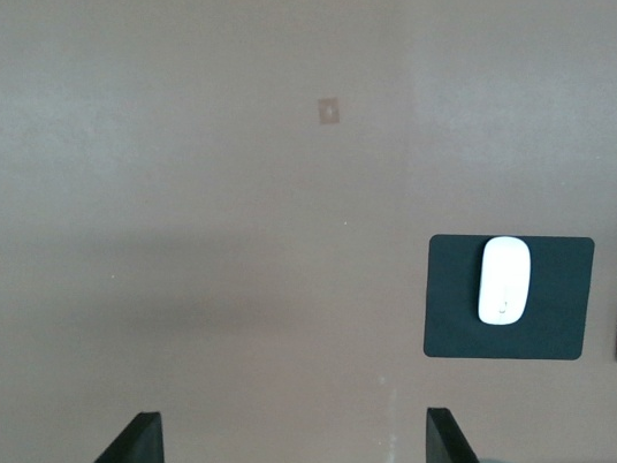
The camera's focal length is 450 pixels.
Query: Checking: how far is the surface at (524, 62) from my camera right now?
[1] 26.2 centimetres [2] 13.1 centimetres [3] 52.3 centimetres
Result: 3
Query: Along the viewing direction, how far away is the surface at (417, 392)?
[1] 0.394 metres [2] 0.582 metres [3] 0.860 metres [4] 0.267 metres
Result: 2
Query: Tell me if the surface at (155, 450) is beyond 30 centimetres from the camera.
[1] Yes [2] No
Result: 2
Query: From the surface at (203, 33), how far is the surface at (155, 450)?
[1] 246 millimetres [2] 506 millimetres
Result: 2
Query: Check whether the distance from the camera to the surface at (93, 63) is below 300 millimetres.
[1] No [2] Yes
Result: 1
